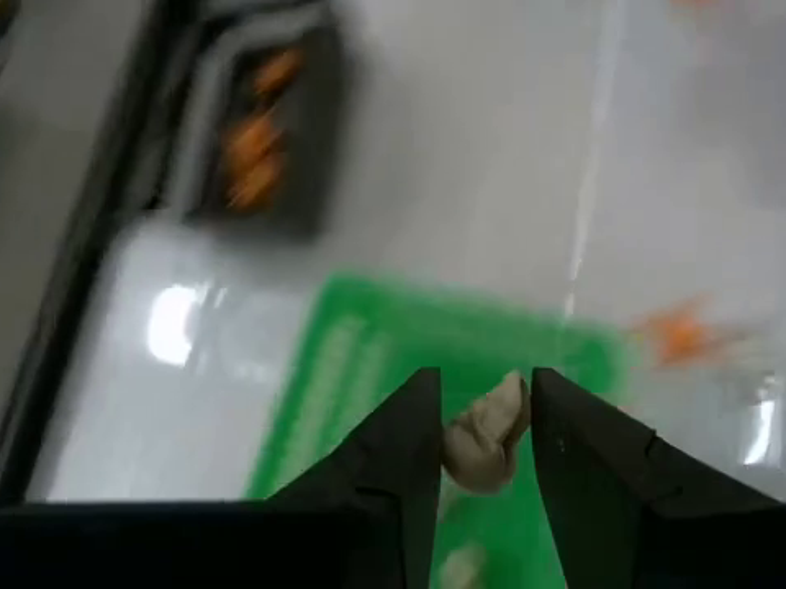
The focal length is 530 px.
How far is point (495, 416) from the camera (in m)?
0.11
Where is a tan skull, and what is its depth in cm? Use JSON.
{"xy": [482, 442], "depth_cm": 10.7}
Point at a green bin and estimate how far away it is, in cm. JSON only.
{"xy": [400, 354], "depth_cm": 23.3}
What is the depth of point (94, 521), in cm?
3.5
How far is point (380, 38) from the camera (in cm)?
29.9
